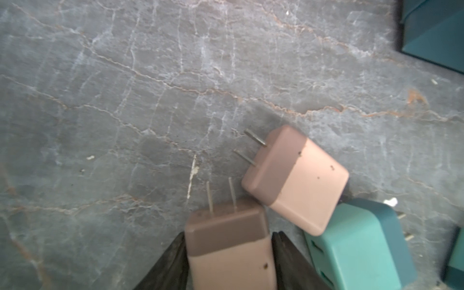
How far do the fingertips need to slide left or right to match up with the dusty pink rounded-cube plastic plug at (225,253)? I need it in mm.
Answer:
left by 2
